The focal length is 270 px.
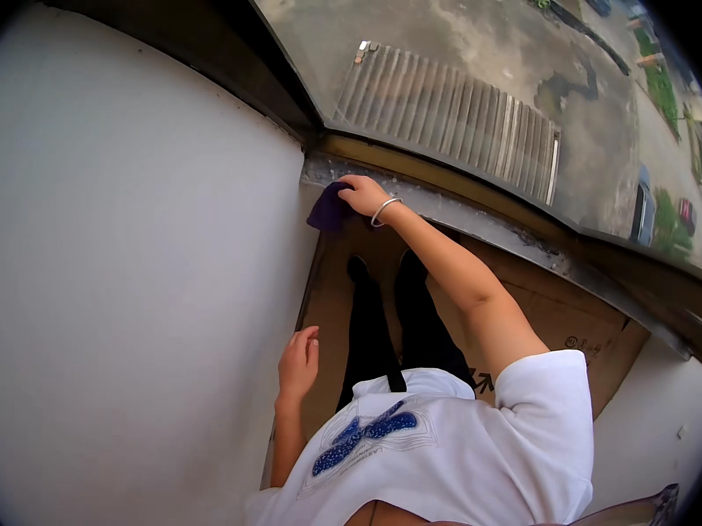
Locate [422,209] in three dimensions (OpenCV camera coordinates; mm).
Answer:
(159, -119, 579)

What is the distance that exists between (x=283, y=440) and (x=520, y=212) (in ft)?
2.26

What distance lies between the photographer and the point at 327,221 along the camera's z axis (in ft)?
1.67

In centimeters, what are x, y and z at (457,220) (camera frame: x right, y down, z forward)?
(24.3, -9.8, 58.0)

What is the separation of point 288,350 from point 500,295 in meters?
0.36

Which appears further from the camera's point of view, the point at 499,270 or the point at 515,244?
the point at 499,270

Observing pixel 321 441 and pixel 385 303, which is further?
pixel 385 303

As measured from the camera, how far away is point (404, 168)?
0.55 m

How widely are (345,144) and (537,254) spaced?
0.55m

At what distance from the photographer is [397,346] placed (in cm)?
85.6

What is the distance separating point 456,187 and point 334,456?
556 millimetres

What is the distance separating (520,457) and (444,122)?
16.364 feet

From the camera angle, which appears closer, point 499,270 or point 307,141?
point 307,141

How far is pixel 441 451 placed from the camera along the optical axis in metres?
0.19

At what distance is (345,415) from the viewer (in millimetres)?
380

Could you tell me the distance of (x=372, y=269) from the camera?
132.2cm

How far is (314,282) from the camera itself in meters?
1.35

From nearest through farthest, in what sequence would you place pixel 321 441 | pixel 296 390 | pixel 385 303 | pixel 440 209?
1. pixel 321 441
2. pixel 296 390
3. pixel 440 209
4. pixel 385 303

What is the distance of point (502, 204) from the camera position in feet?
1.81

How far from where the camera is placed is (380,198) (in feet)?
1.42

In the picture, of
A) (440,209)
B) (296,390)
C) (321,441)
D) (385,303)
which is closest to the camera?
(321,441)

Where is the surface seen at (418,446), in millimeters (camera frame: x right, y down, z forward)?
(68, 174, 210)

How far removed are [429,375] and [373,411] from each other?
16.2cm
